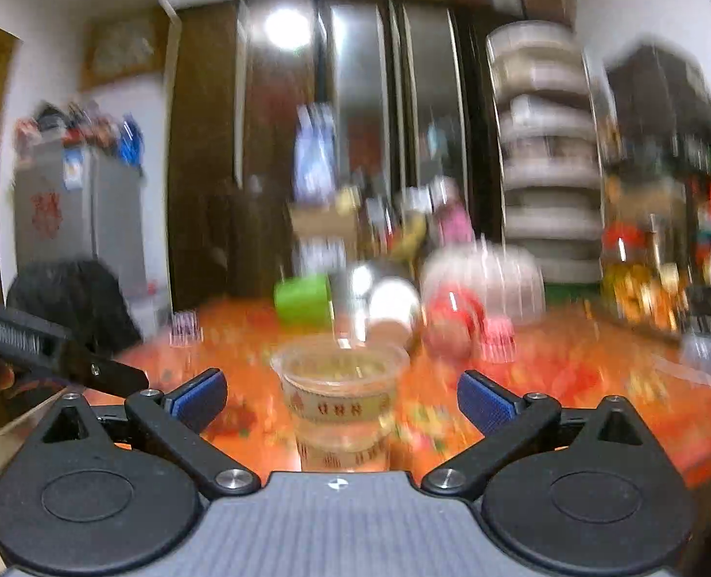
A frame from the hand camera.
Operator: What's the distance from my viewpoint to the surface at column 57, row 208 in meters? A rough figure will do. Reply in plain English.
Robot: Its depth is about 1.12 meters.
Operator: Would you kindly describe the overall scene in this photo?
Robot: The photo shows a cluttered indoor room seen past a black gripper with blue pads. In front of it is a table with a reddish-orange patterned surface holding a clear plastic cup and various other items. Behind are tall dark panels, a grey refrigerator with things piled on top, and a tall stack of white tiers.
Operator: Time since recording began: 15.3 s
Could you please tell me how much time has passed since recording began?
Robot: 15.3 s
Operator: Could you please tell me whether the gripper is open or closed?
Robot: It is open.
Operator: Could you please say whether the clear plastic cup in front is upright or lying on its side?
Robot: The clear plastic cup is standing upright.
